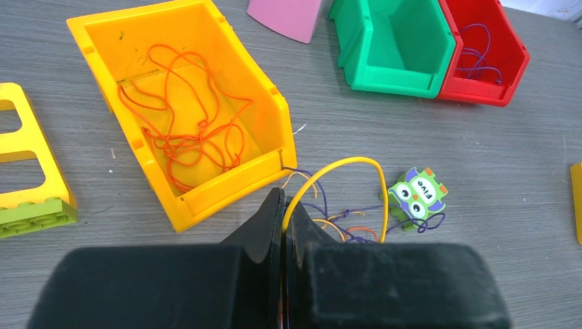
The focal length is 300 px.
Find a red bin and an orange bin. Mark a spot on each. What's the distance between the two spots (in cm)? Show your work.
Red bin: at (510, 65), depth: about 40.5 cm
Orange bin: at (271, 103), depth: about 24.7 cm
Offset in the image plane: about 33.1 cm
Depth offset = 40.5 - 24.7 = 15.8 cm
Total distance = sqrt(offset in the image plane^2 + depth offset^2) = sqrt(33.1^2 + 15.8^2) = 36.7 cm
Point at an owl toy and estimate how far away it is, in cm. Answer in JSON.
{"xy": [416, 194], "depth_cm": 31.8}
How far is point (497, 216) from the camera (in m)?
0.36
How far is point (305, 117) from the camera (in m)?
0.34
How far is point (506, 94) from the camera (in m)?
0.40
